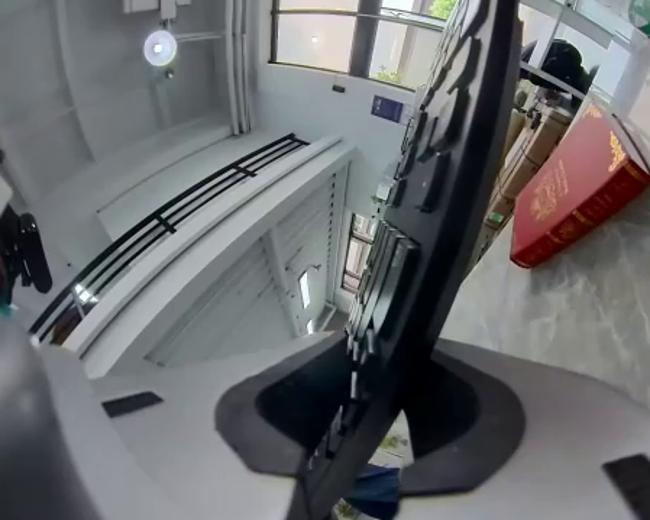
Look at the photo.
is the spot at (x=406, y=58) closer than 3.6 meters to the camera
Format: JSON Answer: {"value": true}
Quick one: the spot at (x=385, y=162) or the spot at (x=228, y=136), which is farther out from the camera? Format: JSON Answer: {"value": "spot at (x=228, y=136)"}
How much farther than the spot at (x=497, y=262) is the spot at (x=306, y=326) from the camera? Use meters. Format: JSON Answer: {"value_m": 5.14}
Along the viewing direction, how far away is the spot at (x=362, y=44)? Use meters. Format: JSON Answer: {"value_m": 2.19}
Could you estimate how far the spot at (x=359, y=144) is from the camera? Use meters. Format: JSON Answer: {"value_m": 3.08}
